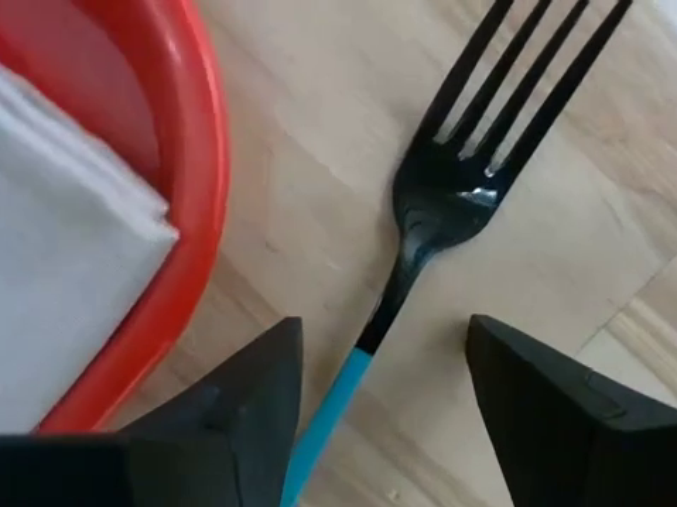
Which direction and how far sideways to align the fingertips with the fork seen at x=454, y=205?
right 1.6 cm
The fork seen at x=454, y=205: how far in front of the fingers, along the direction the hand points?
approximately 0.8 cm
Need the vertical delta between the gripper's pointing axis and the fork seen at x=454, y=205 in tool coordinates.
up 2.9 cm
